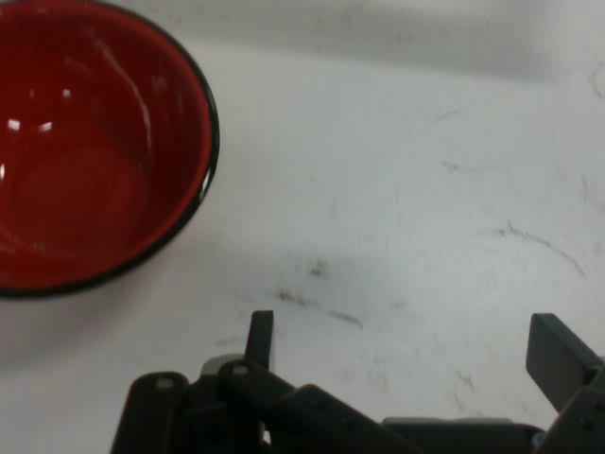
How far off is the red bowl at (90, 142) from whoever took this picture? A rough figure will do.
Maybe 12 inches.

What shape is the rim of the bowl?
The rim is round, though part of it is cut off by the edge of the photo.

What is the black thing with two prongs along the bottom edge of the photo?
It is the gripper, with its two fingers apart.

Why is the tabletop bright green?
The tabletop isn't green; it is white with dark scuff marks.

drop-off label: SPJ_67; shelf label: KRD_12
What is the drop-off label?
The drop-off label is SPJ_67.

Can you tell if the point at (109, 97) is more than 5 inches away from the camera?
yep

